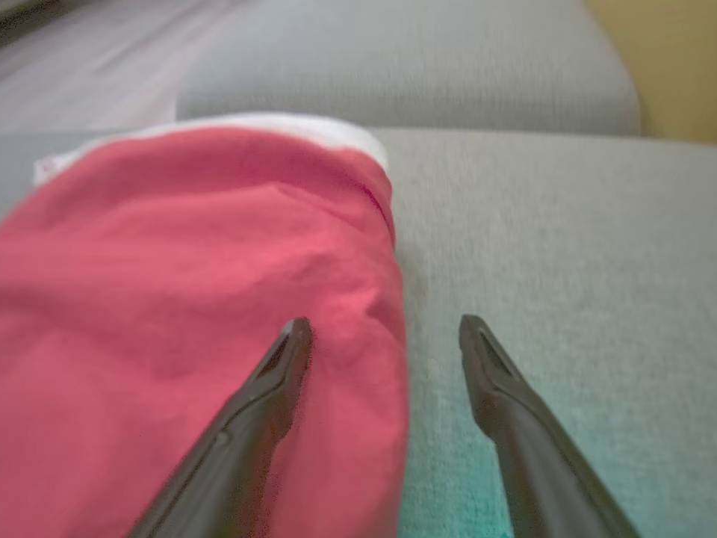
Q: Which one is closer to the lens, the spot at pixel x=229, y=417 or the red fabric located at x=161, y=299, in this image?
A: spot at pixel x=229, y=417
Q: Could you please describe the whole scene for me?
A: A reddish-pink cloth lies on a grey upholstered surface, with something white showing behind its far edge. Two dark gripper fingers reach in from the bottom of the view, and a grey cushion-like shape and a yellowish surface are visible in the background. There is a teal tint near the bottom right.
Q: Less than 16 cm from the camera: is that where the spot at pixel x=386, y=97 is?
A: Nope.
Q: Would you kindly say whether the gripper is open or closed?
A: It is open.
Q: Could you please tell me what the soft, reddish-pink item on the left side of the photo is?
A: It is a piece of reddish-pink fabric, possibly a garment or cloth.
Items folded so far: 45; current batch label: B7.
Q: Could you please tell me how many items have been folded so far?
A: So far, 45 items have been folded.
